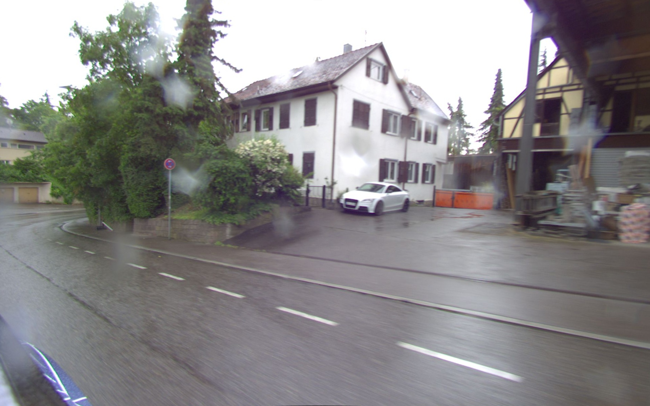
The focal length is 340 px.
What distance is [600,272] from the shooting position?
222 inches

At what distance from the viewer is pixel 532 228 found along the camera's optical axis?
32.2 feet

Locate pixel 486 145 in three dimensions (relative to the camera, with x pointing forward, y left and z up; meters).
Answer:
(32.87, -16.21, 5.35)

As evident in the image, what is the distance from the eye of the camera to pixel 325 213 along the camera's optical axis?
46.2 feet

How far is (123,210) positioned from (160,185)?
410 cm

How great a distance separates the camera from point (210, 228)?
1178 centimetres

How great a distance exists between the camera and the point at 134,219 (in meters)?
17.5

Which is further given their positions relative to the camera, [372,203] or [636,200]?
[372,203]

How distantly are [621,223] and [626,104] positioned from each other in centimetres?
1618

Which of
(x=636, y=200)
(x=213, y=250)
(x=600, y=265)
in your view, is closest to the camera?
(x=600, y=265)

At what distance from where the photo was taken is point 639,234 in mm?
8649

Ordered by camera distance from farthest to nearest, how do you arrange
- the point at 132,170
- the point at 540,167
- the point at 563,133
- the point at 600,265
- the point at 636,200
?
the point at 540,167, the point at 563,133, the point at 132,170, the point at 636,200, the point at 600,265

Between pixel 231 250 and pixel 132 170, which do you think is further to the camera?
pixel 132 170

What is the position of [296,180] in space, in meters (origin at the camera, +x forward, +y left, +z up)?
(14.01, 1.00, 0.86)

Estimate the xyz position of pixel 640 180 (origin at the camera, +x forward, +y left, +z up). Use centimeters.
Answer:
(1154, -1094, 70)

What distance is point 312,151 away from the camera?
665 inches

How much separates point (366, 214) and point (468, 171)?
19.6 m

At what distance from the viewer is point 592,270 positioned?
5874 mm

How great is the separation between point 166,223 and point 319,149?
761 cm

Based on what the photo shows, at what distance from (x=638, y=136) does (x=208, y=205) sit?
1984 centimetres

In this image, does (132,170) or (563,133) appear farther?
(563,133)

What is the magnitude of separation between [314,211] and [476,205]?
41.7ft

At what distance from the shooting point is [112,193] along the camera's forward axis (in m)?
17.1
